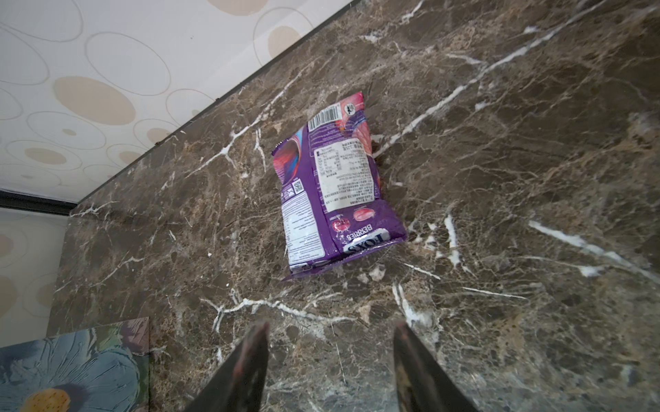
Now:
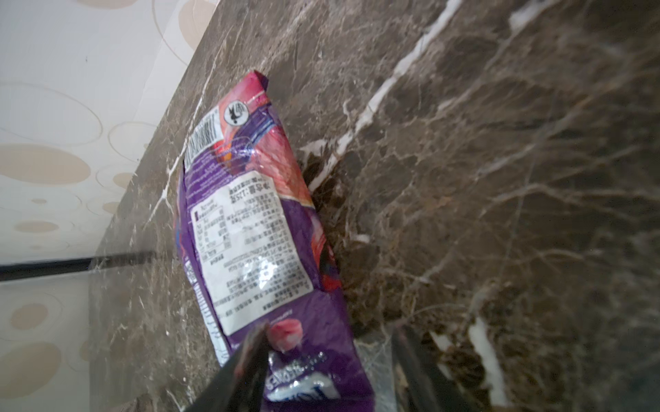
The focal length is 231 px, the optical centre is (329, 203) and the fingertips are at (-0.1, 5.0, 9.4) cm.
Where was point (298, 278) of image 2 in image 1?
[369, 192]
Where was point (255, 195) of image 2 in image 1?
[356, 149]
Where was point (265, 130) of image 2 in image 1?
[361, 121]
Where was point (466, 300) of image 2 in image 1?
[445, 208]
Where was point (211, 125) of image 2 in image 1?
[335, 111]
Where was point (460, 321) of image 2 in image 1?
[441, 216]
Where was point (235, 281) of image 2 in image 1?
[342, 185]
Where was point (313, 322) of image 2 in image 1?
[378, 209]
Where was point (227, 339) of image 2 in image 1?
[325, 216]
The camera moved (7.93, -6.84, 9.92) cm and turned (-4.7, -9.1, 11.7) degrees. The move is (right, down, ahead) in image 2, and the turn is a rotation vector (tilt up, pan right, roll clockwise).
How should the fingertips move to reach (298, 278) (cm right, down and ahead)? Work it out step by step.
In image 1: (369, 192)
Lens distortion: small
With the camera's turn undone = (369, 192) rotated by (4.7, 9.1, -11.7) degrees = (403, 160)
Parallax in y = 160 - 278 = -118 px
Pixels from centre = 160 - 203 = -43 px
Depth = (focal length * move down - pixels from centre * move ahead) / parallax = (231 * (-6.84) - (-43) * 9.92) / (-118) = (-1580.04 - (-426.56)) / (-118) = -1153.48 / (-118) = 9.8 cm
Right of the camera: about -1.3 cm
Down from the camera: about 2.9 cm
Offset = (right, down, depth) - fingertips = (-1.3, 2.9, 9.8) - (-0.1, 5.0, 9.4) = (-1.2, -2.1, 0.4) cm
Between the fingers? maybe
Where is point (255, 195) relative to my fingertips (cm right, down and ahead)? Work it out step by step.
In image 1: (356, 149)
Lens distortion: small
With the camera's turn undone = (356, 149) rotated by (4.7, 9.1, -11.7) degrees = (381, 118)
Parallax in x = 381 - 255 = 126 px
Pixels from centre = 381 - 329 = 52 px
Depth = (focal length * move right - pixels from centre * move ahead) / parallax = (231 * 7.93 - 52 * 9.92) / 126 = (1831.83 - 515.84) / 126 = 1315.99 / 126 = 10.4 cm
Right of the camera = (x - centre x) * depth / focal length = (255 - 329) * 10.4 / 231 = -3.3 cm
Down from the camera = (y - centre y) * depth / focal length = (195 - 203) * 10.4 / 231 = -0.4 cm
Offset = (right, down, depth) - fingertips = (-3.3, -0.4, 10.4) - (-0.1, 5.0, 9.4) = (-3.2, -5.4, 1.0) cm
Between the fingers? no
